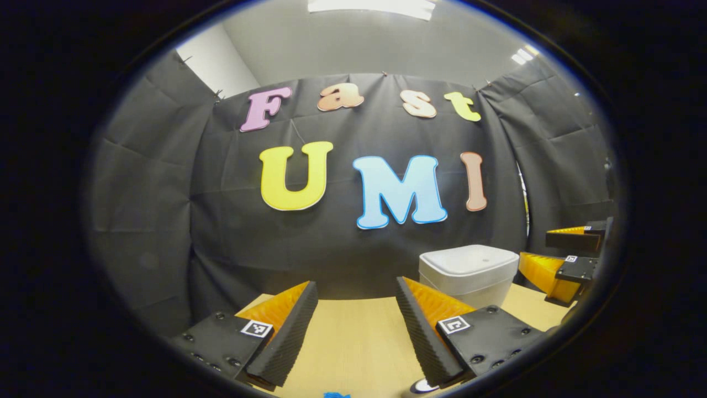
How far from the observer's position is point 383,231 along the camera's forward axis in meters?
0.610

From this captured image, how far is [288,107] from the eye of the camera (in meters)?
0.640

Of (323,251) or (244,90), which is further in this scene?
(244,90)

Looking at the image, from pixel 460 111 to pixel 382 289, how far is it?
980 millimetres

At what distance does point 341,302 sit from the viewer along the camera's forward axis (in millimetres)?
592

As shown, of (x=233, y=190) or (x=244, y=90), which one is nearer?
(x=233, y=190)

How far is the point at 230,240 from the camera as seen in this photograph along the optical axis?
23.53 inches

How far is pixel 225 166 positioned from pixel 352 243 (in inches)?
26.02

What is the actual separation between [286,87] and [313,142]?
1.415ft

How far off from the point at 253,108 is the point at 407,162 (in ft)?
2.542

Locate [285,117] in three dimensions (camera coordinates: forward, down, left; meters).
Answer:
(0.637, -0.423, 0.294)

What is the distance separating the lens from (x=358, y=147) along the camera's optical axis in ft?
2.056

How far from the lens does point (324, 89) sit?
0.648 metres

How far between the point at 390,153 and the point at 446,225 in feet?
1.248

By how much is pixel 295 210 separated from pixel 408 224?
413 mm

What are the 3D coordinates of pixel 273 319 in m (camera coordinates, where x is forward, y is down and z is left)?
(0.073, 0.075, 0.046)

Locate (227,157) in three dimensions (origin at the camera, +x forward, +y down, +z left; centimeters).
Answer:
(61.8, -23.4, 56.5)

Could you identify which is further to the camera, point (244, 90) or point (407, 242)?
point (244, 90)

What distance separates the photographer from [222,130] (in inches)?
24.70

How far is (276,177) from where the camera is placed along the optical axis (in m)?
0.609

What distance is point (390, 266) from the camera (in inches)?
23.83
